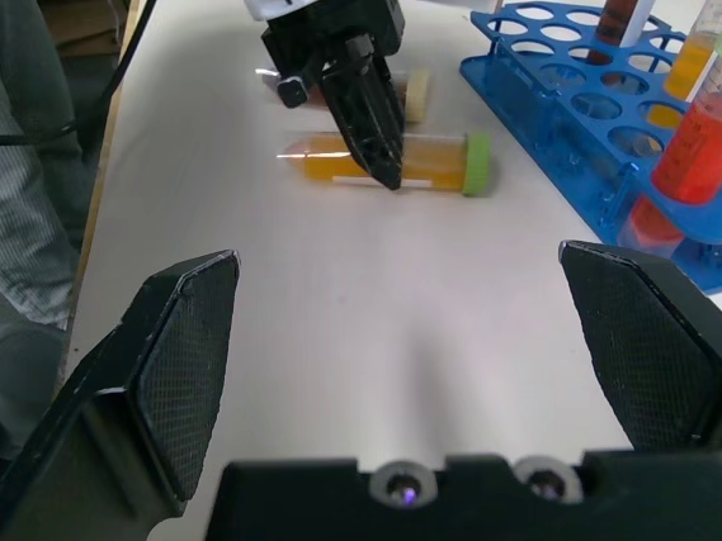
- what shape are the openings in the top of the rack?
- round
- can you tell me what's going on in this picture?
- a robot's wrist camera looks past its open black gripper at a white table, where a second gripper is over capped tubes lying down beside a blue rack holding more tubes.
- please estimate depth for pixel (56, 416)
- roughly 5.8 centimeters
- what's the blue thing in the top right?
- a test tube rack
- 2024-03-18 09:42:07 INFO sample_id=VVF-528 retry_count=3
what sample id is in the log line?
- VVF-528
